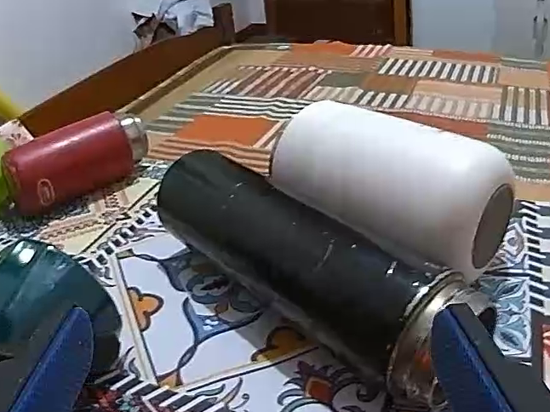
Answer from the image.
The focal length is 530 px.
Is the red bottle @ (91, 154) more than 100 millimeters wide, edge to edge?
no
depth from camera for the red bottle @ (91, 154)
42.9 centimeters
